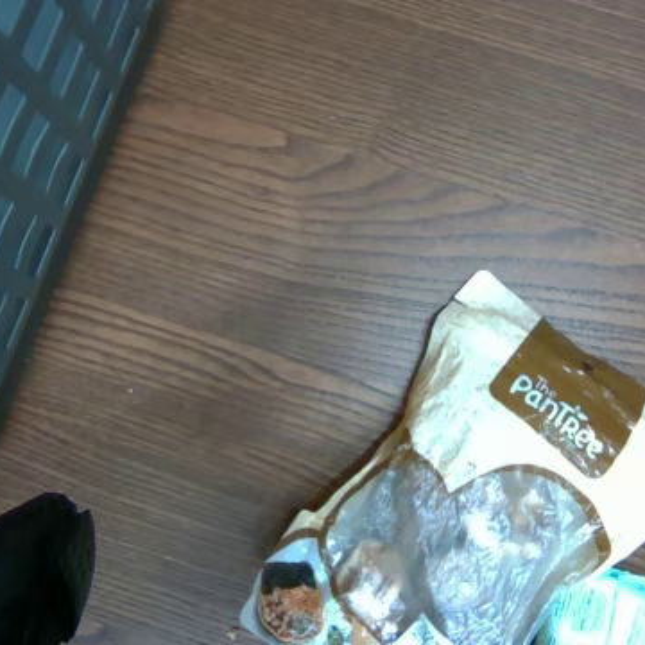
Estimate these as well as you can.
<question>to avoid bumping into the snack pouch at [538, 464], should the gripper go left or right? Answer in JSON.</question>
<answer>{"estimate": "left"}</answer>
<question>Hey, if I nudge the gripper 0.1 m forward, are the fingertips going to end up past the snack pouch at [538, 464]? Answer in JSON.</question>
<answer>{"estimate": false}</answer>
